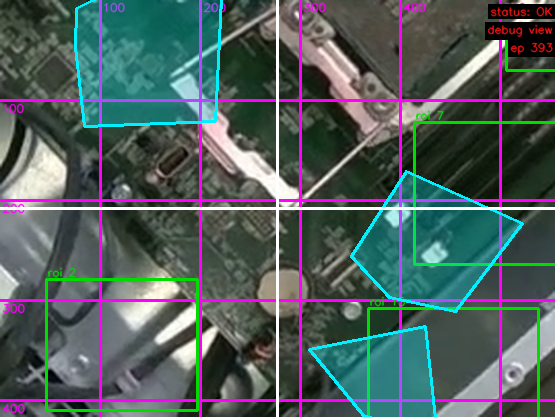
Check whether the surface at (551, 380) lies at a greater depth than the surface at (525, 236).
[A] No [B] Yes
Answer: [A] No
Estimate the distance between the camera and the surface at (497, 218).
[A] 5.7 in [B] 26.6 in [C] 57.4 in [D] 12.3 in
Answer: [D] 12.3 in
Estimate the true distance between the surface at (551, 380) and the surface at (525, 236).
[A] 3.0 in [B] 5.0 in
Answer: [B] 5.0 in
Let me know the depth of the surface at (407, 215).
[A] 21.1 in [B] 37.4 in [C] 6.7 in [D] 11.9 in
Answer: [D] 11.9 in
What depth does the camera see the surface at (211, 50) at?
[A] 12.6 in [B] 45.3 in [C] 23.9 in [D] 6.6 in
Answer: [A] 12.6 in
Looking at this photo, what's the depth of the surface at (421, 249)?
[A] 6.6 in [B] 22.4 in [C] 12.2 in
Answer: [C] 12.2 in
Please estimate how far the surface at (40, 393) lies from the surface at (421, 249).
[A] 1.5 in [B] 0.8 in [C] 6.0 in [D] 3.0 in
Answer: [C] 6.0 in
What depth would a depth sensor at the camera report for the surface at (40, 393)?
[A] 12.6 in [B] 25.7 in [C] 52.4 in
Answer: [A] 12.6 in
